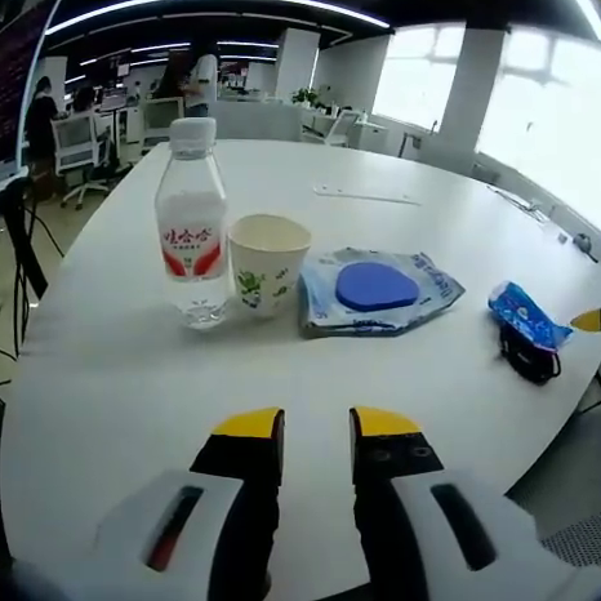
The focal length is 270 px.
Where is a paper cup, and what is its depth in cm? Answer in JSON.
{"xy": [268, 261], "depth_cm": 21.1}
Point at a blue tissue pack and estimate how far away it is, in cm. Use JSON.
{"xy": [525, 312], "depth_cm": 30.5}
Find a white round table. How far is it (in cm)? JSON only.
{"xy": [129, 370], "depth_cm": 18.3}
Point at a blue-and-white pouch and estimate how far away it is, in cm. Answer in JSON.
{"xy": [377, 289], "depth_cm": 30.8}
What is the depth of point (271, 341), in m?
0.241
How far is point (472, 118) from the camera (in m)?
2.193
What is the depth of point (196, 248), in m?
0.179
